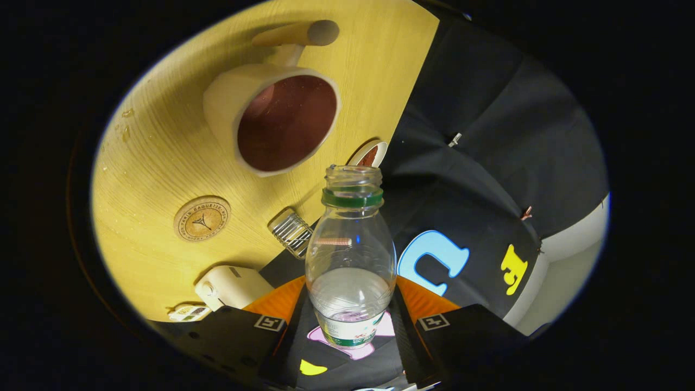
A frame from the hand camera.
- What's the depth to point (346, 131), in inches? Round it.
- 15 in
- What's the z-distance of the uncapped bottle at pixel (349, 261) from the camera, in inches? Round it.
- 4 in
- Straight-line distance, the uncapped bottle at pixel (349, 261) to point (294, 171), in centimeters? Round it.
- 28 cm
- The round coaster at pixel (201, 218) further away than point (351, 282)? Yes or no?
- yes
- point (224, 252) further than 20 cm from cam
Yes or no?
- yes
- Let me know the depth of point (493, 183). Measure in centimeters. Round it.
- 83 cm
